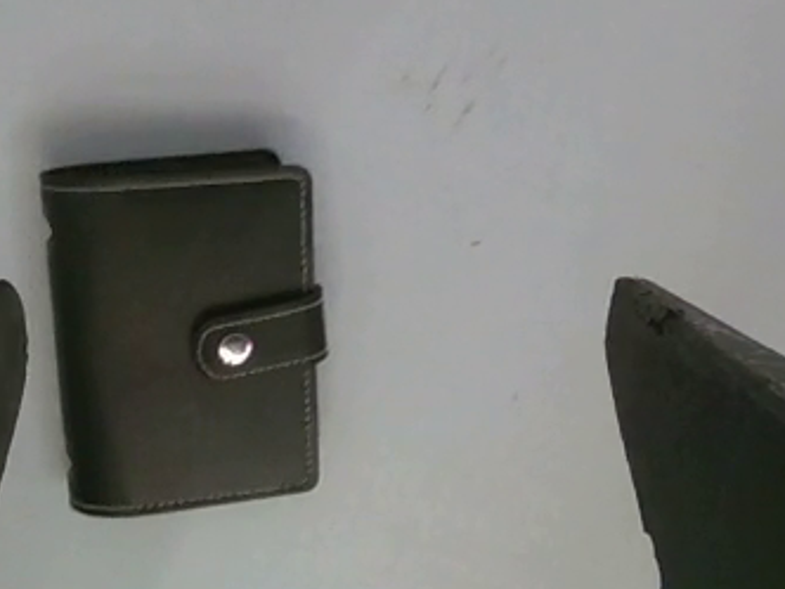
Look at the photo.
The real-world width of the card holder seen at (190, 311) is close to 7.8 centimetres.
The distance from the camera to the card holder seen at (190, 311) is 29.8 centimetres.
